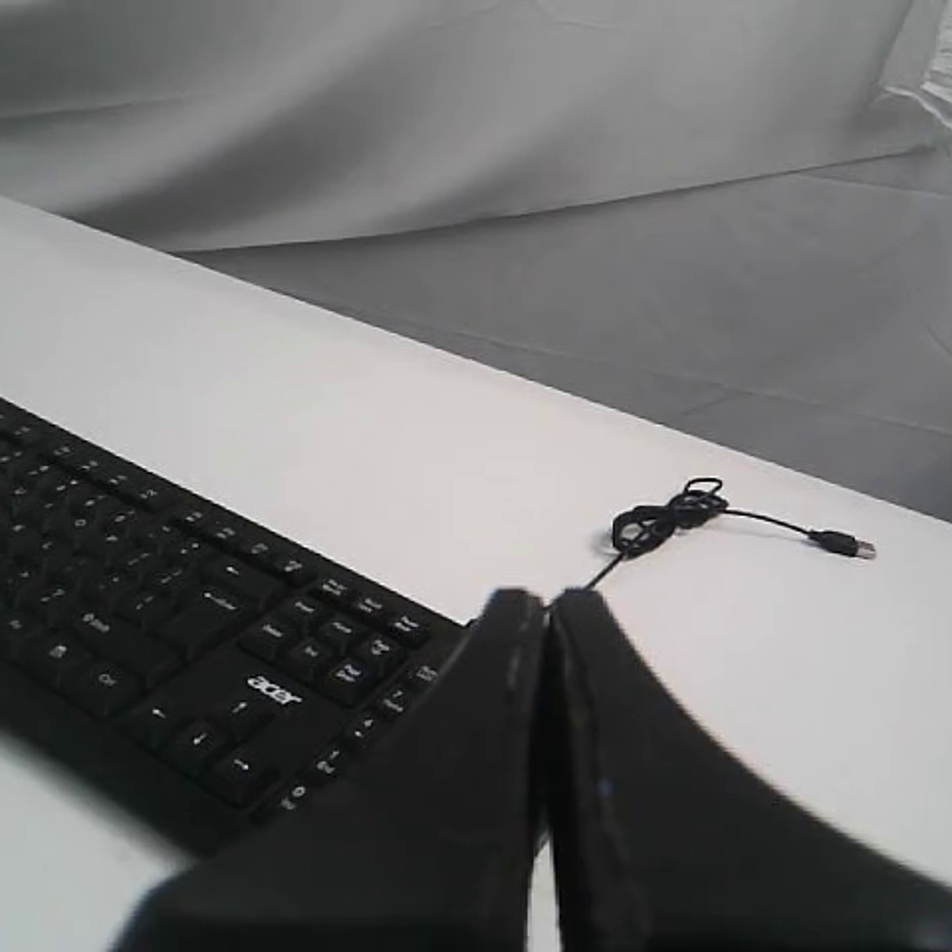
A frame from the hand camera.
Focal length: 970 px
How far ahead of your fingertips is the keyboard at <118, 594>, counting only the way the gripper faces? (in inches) 9.2
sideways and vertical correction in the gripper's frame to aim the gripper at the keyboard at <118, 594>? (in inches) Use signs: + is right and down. [-6.2, 4.6]
